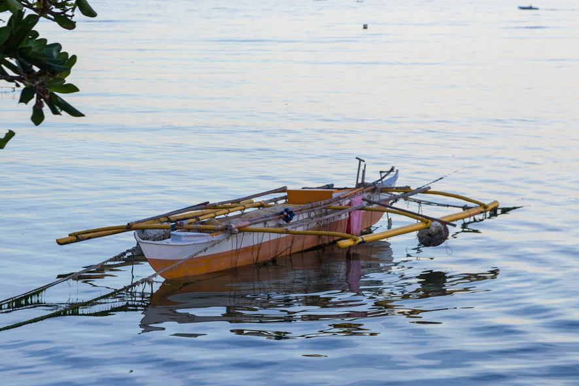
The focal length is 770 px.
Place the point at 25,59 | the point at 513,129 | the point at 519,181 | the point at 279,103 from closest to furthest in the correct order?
the point at 25,59, the point at 519,181, the point at 513,129, the point at 279,103

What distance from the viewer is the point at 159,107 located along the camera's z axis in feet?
104

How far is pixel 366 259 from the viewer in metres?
14.0

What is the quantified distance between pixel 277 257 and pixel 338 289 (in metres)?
1.88

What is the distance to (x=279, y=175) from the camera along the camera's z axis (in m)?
20.0

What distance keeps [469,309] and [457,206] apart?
4.33 metres

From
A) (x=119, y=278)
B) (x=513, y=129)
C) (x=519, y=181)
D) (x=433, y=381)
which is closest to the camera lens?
(x=433, y=381)

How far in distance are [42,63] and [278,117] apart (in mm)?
26631

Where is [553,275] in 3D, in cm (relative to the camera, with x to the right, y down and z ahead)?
(418, 131, 1220)

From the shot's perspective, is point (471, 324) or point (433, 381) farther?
point (471, 324)

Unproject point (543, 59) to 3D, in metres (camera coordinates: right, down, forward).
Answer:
(17.85, -9.34, 54.16)

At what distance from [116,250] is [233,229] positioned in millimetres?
3132

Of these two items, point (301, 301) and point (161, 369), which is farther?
point (301, 301)

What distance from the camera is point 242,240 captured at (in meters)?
12.4

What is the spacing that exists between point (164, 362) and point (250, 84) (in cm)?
3204

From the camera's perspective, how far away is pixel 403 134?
26.3m

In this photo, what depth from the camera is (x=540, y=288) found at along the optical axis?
38.0 feet

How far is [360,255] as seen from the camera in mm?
14281

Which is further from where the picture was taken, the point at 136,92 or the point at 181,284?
the point at 136,92

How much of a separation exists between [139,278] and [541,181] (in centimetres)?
1149

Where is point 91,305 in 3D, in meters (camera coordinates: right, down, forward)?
(-2.81, 1.60, 10.83)

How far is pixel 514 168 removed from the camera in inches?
828

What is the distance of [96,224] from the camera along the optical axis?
1496cm
